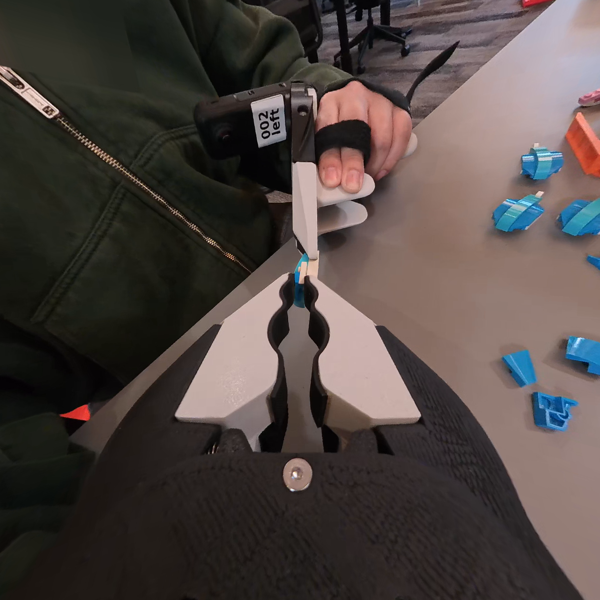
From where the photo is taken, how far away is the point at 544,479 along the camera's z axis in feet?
0.368

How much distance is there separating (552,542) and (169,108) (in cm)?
38.5

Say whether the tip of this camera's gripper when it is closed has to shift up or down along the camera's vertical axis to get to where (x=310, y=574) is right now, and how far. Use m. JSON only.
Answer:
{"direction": "down", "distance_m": 0.056}

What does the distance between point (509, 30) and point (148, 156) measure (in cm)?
303.8

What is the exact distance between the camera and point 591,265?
0.156m

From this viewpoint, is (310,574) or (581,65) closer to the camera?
(310,574)

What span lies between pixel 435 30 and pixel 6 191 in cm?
351.0

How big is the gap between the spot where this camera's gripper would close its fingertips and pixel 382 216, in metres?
0.124

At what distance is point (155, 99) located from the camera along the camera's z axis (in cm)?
23.3

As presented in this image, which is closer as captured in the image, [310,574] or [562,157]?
[310,574]

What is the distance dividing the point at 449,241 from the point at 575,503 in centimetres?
15.8

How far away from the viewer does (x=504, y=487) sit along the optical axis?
0.169ft

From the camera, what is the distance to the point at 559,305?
0.488ft

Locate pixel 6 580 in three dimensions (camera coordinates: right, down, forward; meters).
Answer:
(-0.123, 0.118, 0.105)

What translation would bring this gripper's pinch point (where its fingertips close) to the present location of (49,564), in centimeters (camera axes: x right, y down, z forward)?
(-4.2, 5.8, -11.1)

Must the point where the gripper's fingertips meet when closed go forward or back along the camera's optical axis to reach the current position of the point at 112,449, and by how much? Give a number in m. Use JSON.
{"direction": "back", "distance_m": 0.095}

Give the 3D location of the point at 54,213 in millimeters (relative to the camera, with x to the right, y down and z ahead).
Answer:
(-180, -64, 185)

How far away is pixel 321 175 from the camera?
176 mm

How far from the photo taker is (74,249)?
7.59 inches

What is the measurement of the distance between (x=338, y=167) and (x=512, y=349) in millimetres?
155

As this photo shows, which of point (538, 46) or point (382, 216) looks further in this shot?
point (538, 46)

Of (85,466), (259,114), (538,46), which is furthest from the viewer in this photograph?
(538,46)

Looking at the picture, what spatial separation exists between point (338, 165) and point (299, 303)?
101 millimetres

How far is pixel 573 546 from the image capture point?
0.328 feet

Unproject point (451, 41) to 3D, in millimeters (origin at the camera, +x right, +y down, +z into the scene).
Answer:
(1245, -2130, 2074)

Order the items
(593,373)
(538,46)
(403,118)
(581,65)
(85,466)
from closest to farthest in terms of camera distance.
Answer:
1. (593,373)
2. (85,466)
3. (403,118)
4. (581,65)
5. (538,46)

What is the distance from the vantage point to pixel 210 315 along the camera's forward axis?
0.221 meters
